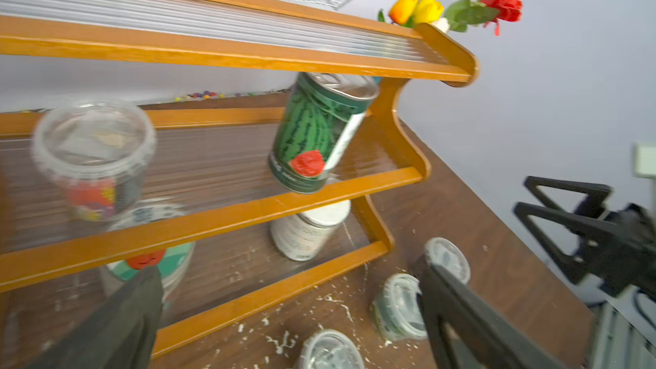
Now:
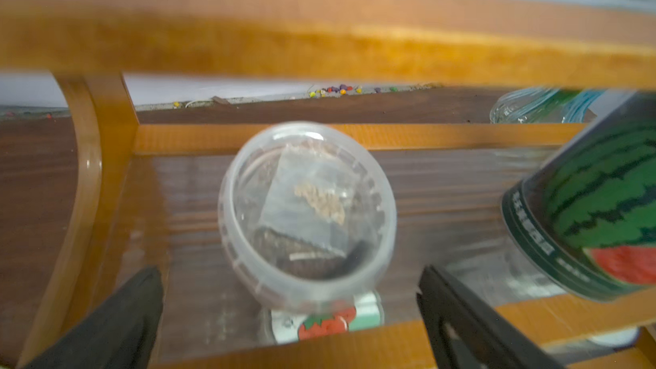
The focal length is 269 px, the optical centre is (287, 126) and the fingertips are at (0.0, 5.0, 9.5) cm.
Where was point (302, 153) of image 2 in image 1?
[101, 116]
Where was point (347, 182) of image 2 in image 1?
[130, 129]
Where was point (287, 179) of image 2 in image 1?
[86, 129]
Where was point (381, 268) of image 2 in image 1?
[137, 162]
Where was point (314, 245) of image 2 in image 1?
[98, 157]
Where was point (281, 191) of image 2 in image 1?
[80, 134]
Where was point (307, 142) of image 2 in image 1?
[105, 109]
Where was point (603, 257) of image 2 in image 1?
[294, 164]
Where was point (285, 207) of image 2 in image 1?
[80, 140]
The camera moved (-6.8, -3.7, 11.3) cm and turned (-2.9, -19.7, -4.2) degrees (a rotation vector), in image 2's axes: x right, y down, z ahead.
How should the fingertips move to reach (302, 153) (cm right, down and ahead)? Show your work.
Match in image 1: (101, 116)
Lens distortion: small
With the camera's turn undone = (101, 116) rotated by (2.9, 19.7, 4.2) degrees = (216, 96)
Parallax in x = 216 - 302 = -86 px
Pixels from centre = 216 - 287 = -71 px
Depth = (focal length · move right - pixels from centre · move ahead) / parallax = (269 · (-6.8) - (-71) · 11.3) / (-86) = (-1829.2 - (-802.3)) / (-86) = -1026.9 / (-86) = 11.9 cm
Right of the camera = (x - centre x) · depth / focal length = (302 - 287) · 11.9 / 269 = 0.7 cm
Down from the camera = (y - centre y) · depth / focal length = (153 - 126) · 11.9 / 269 = 1.2 cm
From the fingertips = (right, down, depth) - fingertips = (0.7, 1.2, 11.9) - (0.0, 5.0, 9.5) = (0.7, -3.8, 2.4) cm
Would the fingertips close on that exact spot? no
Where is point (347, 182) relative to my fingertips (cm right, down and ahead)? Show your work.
Match in image 1: (130, 129)
Lens distortion: small
With the camera's turn undone = (130, 129) rotated by (2.9, 19.7, 4.2) degrees = (237, 109)
Parallax in x = 237 - 347 = -110 px
Pixels from centre = 237 - 287 = -50 px
Depth = (focal length · move right - pixels from centre · move ahead) / parallax = (269 · (-6.8) - (-50) · 11.3) / (-110) = (-1829.2 - (-565)) / (-110) = -1264.2 / (-110) = 11.5 cm
Right of the camera ≈ 2.6 cm
Down from the camera ≈ 2.2 cm
From the fingertips = (right, down, depth) - fingertips = (2.6, 2.2, 11.5) - (0.0, 5.0, 9.5) = (2.6, -2.8, 2.0) cm
Would the fingertips close on that exact spot? no
